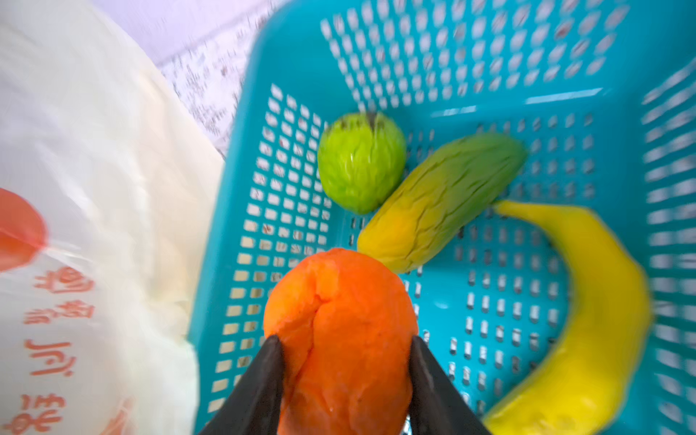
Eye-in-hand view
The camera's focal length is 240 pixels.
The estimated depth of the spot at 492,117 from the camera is 0.19 m.
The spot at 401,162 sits 0.17 m from the camera.
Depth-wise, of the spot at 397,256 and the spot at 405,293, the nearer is the spot at 405,293.
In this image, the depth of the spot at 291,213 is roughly 0.19 m.
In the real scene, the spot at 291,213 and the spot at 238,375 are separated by 0.11 m, point to point.
